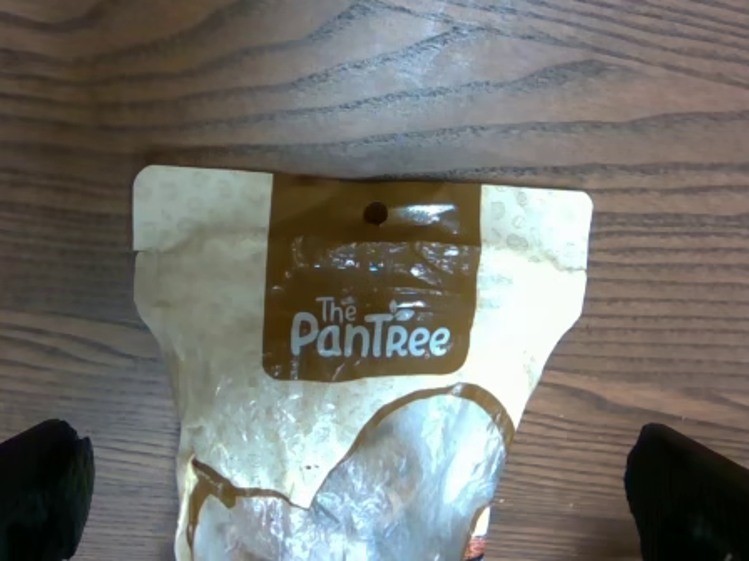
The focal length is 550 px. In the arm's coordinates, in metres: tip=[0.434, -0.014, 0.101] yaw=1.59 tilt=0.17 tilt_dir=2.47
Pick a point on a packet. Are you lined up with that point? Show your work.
Packet: pixel (360, 308)
Where the gripper would land: (311, 286)
Offset right in the image ~ 0.016 m
Offset up in the image ~ -0.007 m
Image right, in the arm's axes = (cos(yaw), sin(yaw)) = (cos(1.59), sin(1.59)) = (-0.019, 1.000)
Image up, in the arm's axes = (-sin(yaw), cos(yaw)) = (-1.000, -0.019)
Move = offset right * image right + offset up * image up = 0.016 * (-0.019, 1.000) + (-0.007) * (-1.000, -0.019) = (0.007, 0.016) m
Target = tip + move = (0.434, -0.014) + (0.007, 0.016) = (0.441, 0.002) m
Distance to move = sqrt(0.007**2 + 0.016**2) = 0.017 m
Lined up (within 0.02 m)? 0.017 < 0.02, so yes
